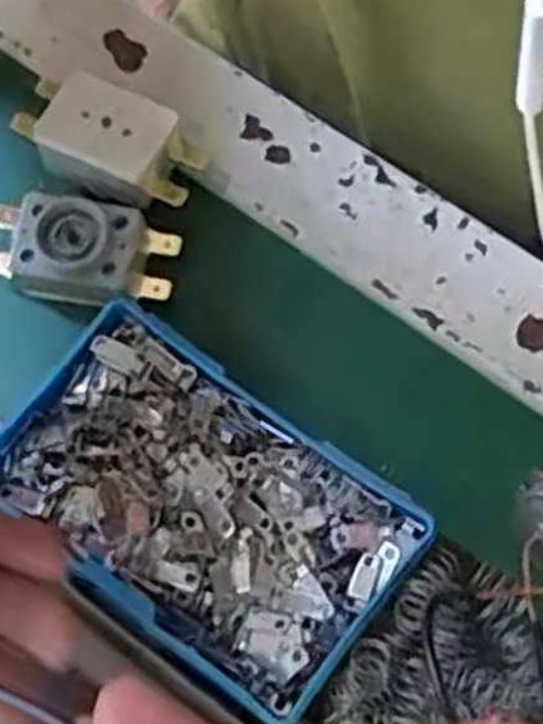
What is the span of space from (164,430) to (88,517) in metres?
0.033

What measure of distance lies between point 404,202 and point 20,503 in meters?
0.150

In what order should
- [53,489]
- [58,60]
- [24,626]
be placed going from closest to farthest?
[24,626] → [53,489] → [58,60]

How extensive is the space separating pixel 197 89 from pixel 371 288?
0.295 feet

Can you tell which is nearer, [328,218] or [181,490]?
[181,490]

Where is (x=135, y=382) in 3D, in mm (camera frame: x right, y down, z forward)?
(-39, 7, 285)

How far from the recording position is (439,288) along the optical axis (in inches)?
12.17

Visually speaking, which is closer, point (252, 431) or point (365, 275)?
point (252, 431)

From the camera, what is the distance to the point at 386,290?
31.1cm

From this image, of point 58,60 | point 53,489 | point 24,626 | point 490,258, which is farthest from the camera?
point 58,60

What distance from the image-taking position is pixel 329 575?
0.264m

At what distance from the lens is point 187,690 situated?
0.825 feet

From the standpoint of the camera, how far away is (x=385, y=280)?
0.312 meters

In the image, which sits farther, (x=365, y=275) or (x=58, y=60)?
(x=58, y=60)

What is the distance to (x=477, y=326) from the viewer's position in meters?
0.304

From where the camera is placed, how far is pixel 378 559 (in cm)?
26.4

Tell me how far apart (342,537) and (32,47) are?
19.9 centimetres

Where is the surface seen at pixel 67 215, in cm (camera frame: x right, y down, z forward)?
(-6.2, -4.3, 30.7)

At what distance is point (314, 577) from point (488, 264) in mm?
114

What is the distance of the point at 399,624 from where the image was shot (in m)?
0.258

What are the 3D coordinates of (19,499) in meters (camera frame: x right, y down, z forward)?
(-0.072, 0.040, 0.278)

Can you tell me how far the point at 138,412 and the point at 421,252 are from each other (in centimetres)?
10.2

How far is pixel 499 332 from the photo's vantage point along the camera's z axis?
30.2 centimetres
